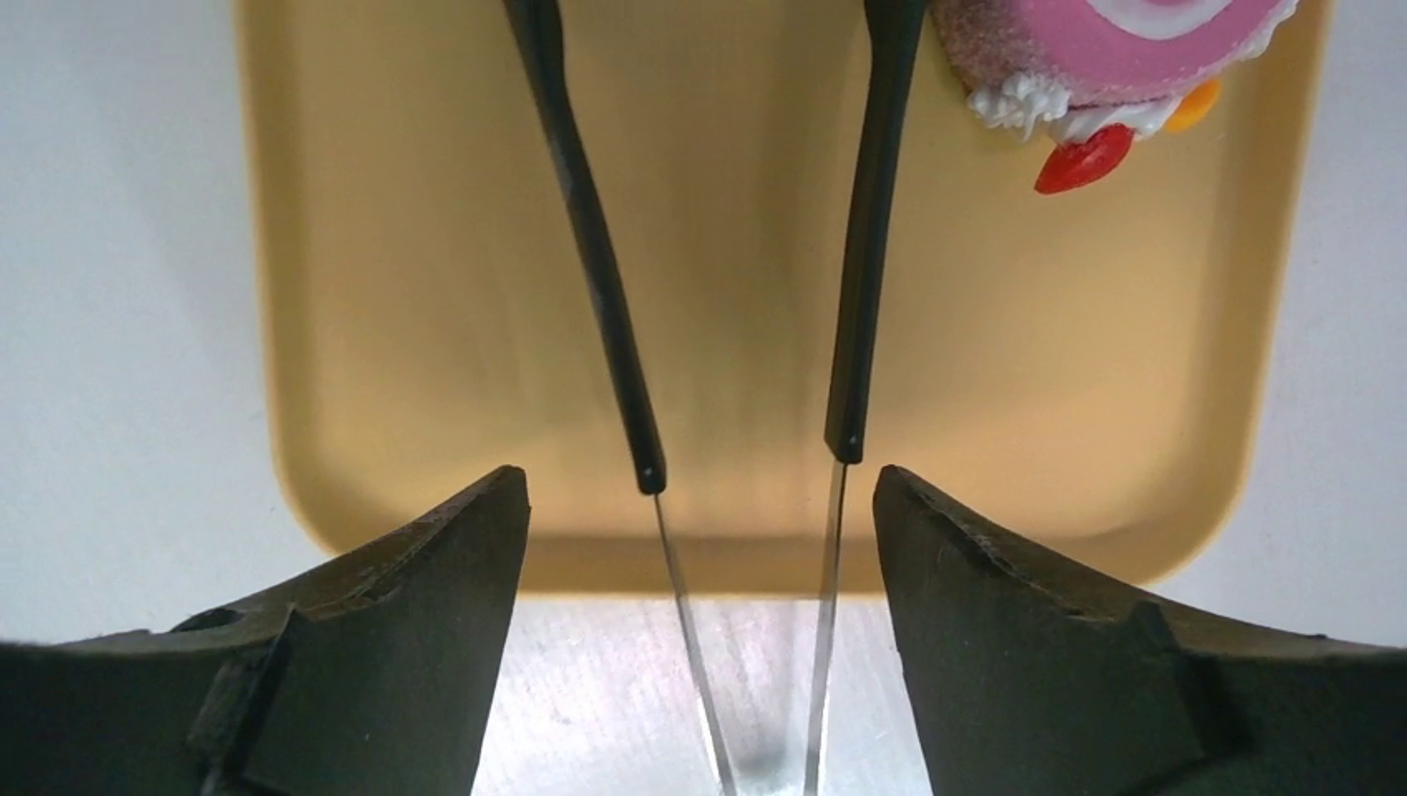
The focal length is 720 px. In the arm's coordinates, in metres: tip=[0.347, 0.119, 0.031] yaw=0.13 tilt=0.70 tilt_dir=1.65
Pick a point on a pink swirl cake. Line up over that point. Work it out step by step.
Pink swirl cake: at (1087, 67)
Spot straight below the gripper: (698, 450)
Error right in the picture: about 0.067 m
Error up in the picture: about 0.080 m
Picture right, in the arm's axes = (cos(yaw), sin(yaw)) = (cos(0.13), sin(0.13)) = (0.992, 0.130)
Picture up, in the arm's axes = (-sin(yaw), cos(yaw)) = (-0.130, 0.992)
Move = error right * picture right + error up * picture up = 0.067 * (0.992, 0.130) + 0.080 * (-0.130, 0.992) = (0.056, 0.088) m
New position = tip + move = (0.347, 0.119) + (0.056, 0.088) = (0.403, 0.207) m
Distance to move = sqrt(0.056^2 + 0.088^2) = 0.104 m
Lined up before the move (within 0.02 m)? 0.104 >= 0.02, so no
